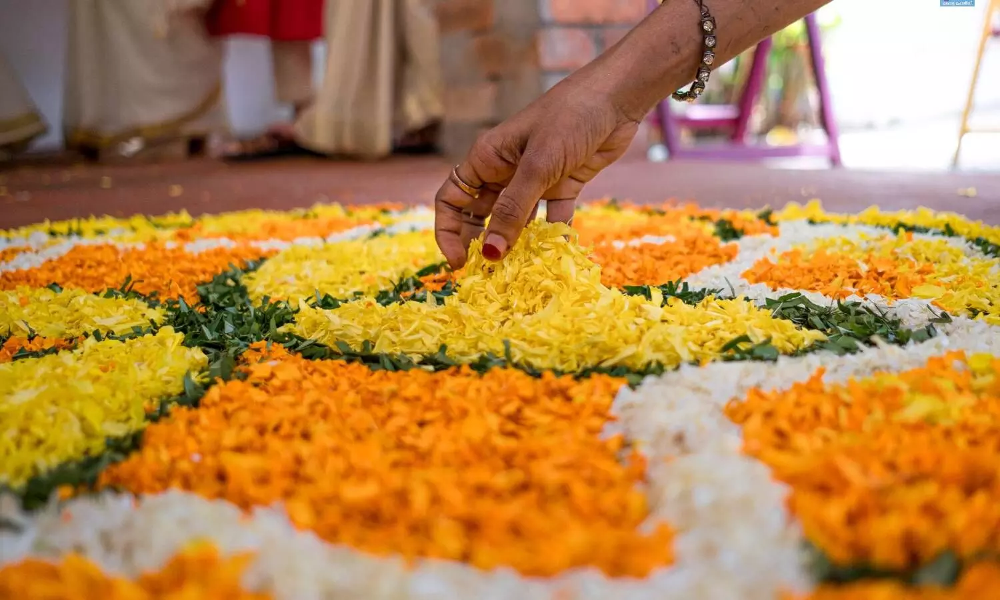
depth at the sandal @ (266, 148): 2.46m
